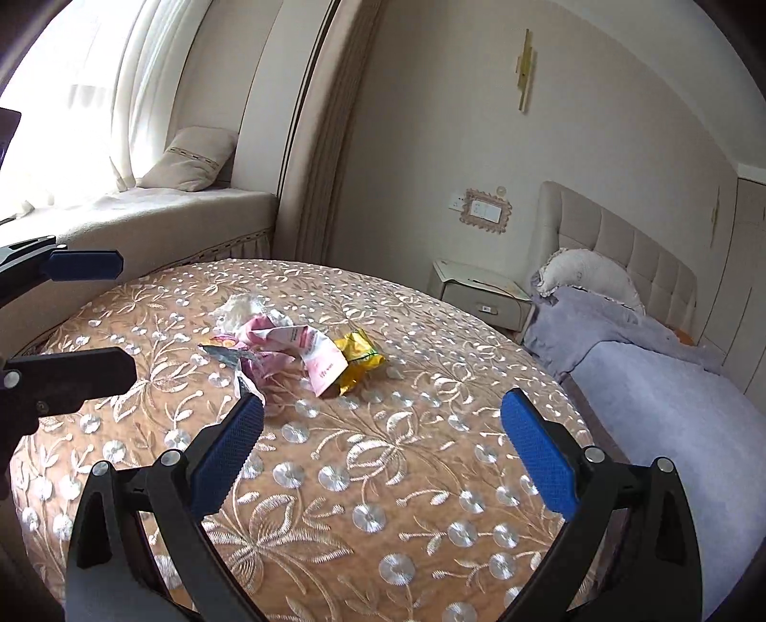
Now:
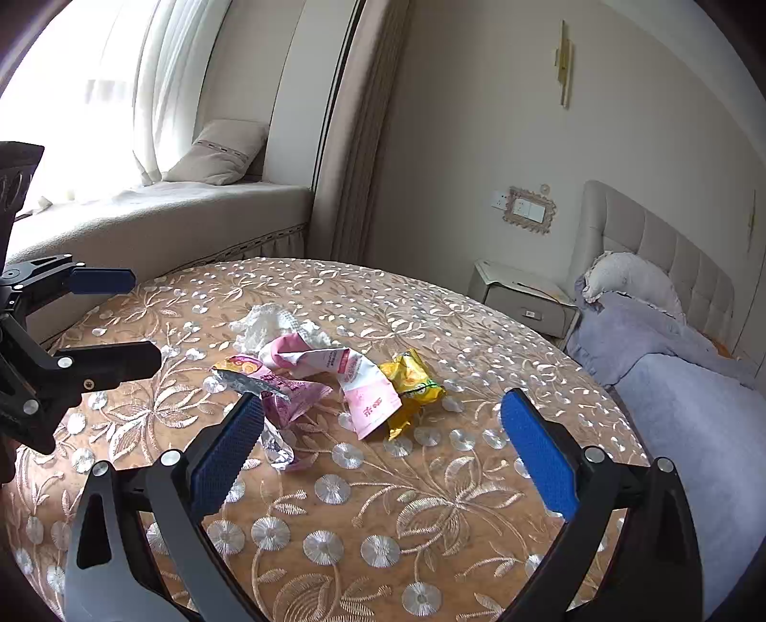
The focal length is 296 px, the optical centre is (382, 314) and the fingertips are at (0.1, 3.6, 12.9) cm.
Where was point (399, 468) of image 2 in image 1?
[348, 418]
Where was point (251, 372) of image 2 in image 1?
[230, 346]
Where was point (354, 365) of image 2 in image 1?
[312, 340]
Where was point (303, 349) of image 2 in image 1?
[271, 326]
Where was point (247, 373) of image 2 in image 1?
[227, 347]
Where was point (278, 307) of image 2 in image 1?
[250, 297]
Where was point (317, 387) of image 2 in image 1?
[283, 357]
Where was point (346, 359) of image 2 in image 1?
[305, 335]
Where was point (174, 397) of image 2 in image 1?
[167, 370]
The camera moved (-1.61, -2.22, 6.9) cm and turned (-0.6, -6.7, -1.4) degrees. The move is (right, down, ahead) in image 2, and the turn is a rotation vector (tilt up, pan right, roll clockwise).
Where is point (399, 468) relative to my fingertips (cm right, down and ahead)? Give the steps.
In image 1: (348, 418)
Lens distortion: too large to triangulate
Estimated depth ≈ 20.7 cm
Right of the camera ≈ 1.3 cm
Down from the camera ≈ 12.0 cm
From the fingertips = (right, down, depth) - fingertips = (1.3, 12.0, 20.7) - (0.1, 3.6, 12.9) = (1.2, 8.4, 7.8) cm
Between the fingers? no
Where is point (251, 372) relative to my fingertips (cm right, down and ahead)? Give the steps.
In image 1: (230, 346)
Lens distortion: large, but it has little effect on this depth
Without the rotation = (230, 346) rotated by (0.6, 6.7, 1.4) degrees = (271, 338)
Disparity in y = 338 - 372 = -34 px
Pixels from centre = 338 - 314 = 24 px
Depth = (focal length * move down - pixels from centre * move ahead) / disparity = (296 * (-2.22) - 24 * 6.9) / (-34) = (-657.12 - 165.6) / (-34) = -822.72 / (-34) = 24.2 cm
Right of the camera ≈ -11.7 cm
Down from the camera ≈ 5.2 cm
From the fingertips = (right, down, depth) - fingertips = (-11.7, 5.2, 24.2) - (0.1, 3.6, 12.9) = (-11.8, 1.6, 11.3) cm
Between the fingers? no
